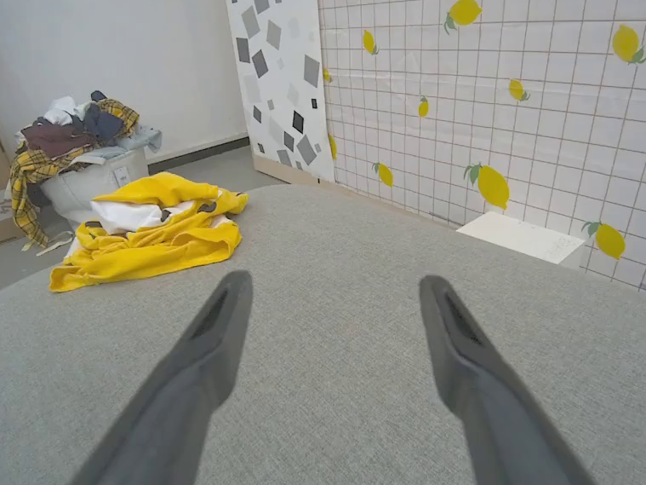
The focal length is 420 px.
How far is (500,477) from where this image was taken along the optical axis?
6.5cm

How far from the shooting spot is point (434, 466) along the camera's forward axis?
0.734ft

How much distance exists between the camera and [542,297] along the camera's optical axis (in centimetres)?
34.7

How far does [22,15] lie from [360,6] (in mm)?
1202

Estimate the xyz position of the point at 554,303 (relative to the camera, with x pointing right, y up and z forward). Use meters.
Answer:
(0.188, -0.050, 0.337)

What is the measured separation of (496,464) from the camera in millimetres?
67

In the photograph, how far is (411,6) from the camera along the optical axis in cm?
92.0

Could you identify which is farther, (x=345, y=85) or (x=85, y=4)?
(x=85, y=4)

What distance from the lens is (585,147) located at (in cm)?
76.1

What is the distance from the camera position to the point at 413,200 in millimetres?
1142

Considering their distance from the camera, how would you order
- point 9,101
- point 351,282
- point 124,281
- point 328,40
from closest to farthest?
1. point 351,282
2. point 124,281
3. point 328,40
4. point 9,101

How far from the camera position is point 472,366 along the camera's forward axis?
82mm

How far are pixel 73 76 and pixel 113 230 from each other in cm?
145.7

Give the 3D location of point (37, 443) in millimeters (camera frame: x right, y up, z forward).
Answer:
(-195, -138, 281)

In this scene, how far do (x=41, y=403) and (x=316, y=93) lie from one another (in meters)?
1.136

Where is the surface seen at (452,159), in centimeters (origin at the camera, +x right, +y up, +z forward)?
(30.8, 19.5, 99.4)

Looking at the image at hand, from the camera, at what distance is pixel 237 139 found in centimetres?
205.9

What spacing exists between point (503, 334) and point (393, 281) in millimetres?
105

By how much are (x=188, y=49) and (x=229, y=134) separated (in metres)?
0.410

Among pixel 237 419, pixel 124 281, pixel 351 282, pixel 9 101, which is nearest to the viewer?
pixel 237 419

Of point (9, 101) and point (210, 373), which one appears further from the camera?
point (9, 101)

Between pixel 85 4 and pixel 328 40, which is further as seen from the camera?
pixel 85 4

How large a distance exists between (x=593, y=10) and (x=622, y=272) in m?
0.465
